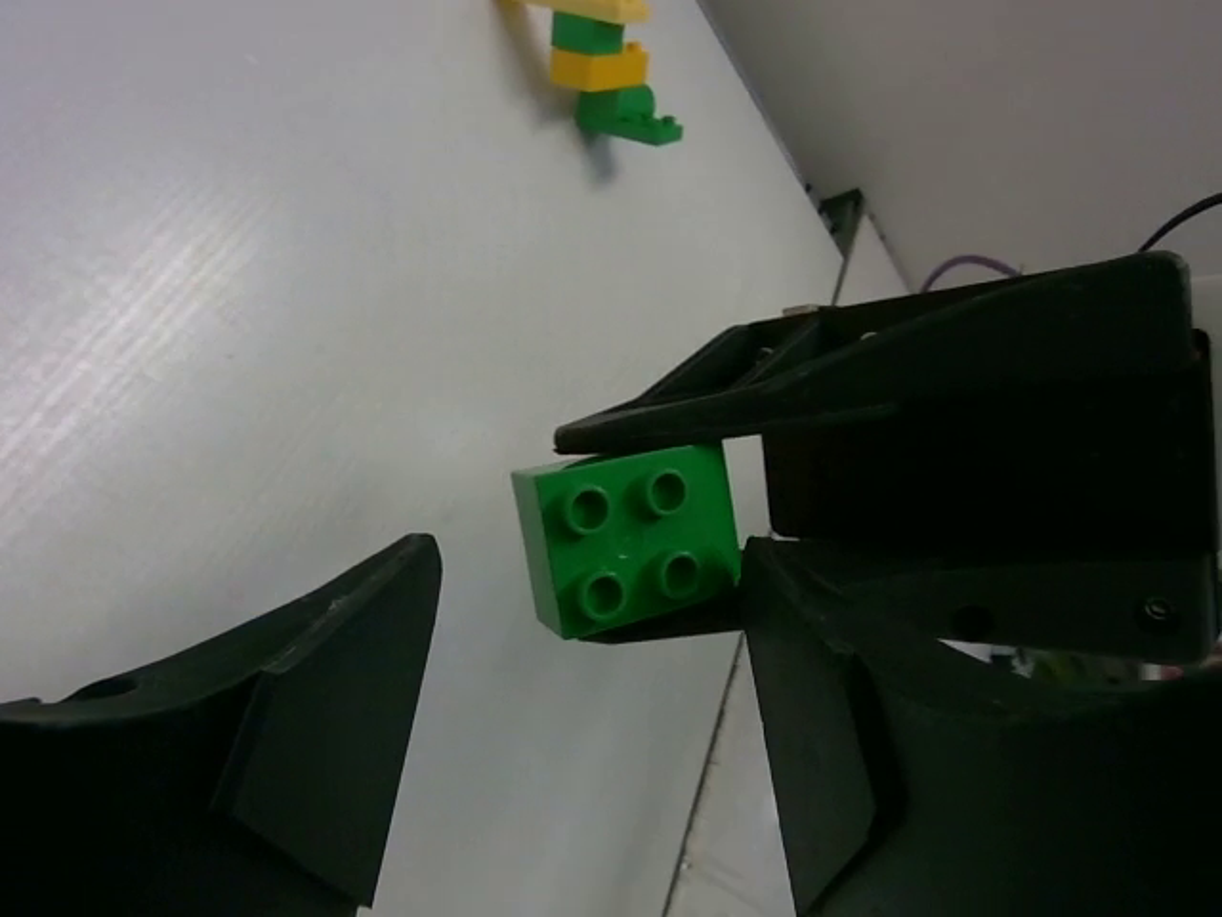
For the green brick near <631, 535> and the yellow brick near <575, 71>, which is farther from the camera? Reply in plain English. Between the green brick near <631, 535> and the yellow brick near <575, 71>, the greater distance from the camera belongs to the yellow brick.
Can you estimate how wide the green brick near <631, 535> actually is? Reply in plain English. The green brick near <631, 535> is roughly 1.7 in across.
